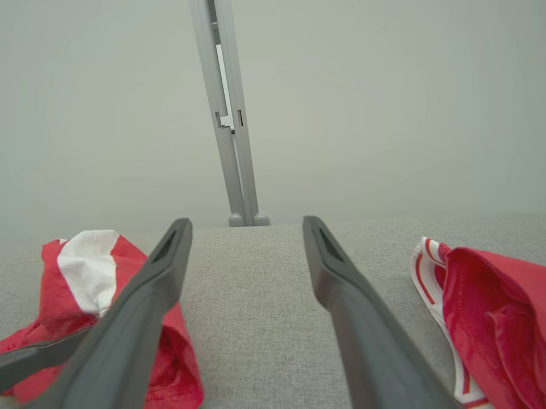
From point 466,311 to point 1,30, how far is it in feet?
3.26

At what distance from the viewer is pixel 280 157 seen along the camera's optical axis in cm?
66.6

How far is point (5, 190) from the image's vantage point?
0.77 m

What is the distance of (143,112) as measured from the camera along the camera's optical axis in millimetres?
643

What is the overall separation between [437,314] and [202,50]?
60.8 centimetres

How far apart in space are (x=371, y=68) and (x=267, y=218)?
40.3 cm

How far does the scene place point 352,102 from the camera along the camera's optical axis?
0.60 m

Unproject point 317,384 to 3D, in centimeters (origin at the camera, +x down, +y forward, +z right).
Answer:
(12.8, 20.3, 3.1)

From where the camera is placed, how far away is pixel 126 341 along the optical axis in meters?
0.06

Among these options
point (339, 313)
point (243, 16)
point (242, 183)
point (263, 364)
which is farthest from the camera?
point (242, 183)

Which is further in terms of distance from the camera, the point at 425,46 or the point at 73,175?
the point at 73,175

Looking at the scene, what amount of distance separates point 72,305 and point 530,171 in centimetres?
83.5

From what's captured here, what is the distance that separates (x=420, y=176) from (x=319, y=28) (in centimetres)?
38.0

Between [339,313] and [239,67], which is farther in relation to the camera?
[239,67]

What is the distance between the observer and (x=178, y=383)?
0.17 meters

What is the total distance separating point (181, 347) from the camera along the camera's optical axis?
175mm

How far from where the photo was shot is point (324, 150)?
65.1cm

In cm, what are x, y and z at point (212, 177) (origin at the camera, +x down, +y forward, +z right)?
(-6.9, 70.7, -15.6)

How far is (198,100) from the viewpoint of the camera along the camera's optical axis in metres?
0.62

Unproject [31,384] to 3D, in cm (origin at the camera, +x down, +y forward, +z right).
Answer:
(12.4, 16.7, -16.4)

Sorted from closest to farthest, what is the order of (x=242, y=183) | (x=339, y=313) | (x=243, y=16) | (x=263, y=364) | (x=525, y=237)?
1. (x=339, y=313)
2. (x=263, y=364)
3. (x=525, y=237)
4. (x=243, y=16)
5. (x=242, y=183)

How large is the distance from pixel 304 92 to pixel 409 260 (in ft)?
1.36
